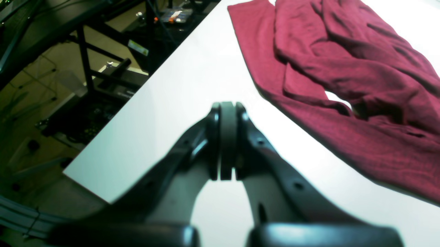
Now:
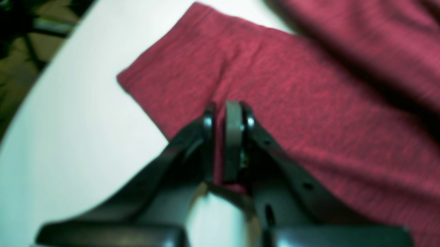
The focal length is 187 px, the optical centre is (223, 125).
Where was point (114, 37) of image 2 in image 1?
[197, 68]
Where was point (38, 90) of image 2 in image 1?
[156, 87]
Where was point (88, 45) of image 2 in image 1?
[182, 70]
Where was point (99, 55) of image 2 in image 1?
[190, 75]
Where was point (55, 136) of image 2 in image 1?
[172, 105]
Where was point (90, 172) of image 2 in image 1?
[193, 117]
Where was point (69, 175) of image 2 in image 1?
[182, 118]
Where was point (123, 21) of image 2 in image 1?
[201, 62]
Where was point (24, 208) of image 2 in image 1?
[158, 131]
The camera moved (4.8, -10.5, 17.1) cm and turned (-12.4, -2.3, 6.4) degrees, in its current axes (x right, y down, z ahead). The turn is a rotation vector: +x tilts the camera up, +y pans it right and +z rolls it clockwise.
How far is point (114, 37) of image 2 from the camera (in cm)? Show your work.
Match in image 1: (197, 68)
Lens distortion: small
Corrected for the turn = (197, 68) rotated by (12.4, 2.3, -6.4) degrees = (193, 24)
Disparity in x = 193 − 114 = 79 px
Pixels from centre = 193 − 223 = -30 px
Depth = (focal length × move right − pixels from centre × move ahead) / disparity = (187 × 4.8 − (-30) × 17.1) / 79 = (897.6 − (-513)) / 79 = 1410.6 / 79 = 17.9 cm
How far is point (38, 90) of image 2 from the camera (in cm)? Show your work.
Match in image 1: (156, 87)
Lens distortion: small
Corrected for the turn = (156, 87) rotated by (12.4, 2.3, -6.4) degrees = (154, 51)
Disparity in x = 154 − 38 = 116 px
Pixels from centre = 154 − 223 = -69 px
Depth = (focal length × move right − pixels from centre × move ahead) / disparity = (187 × 4.8 − (-69) × 17.1) / 116 = (897.6 − (-1179.9)) / 116 = 2077.5 / 116 = 17.9 cm
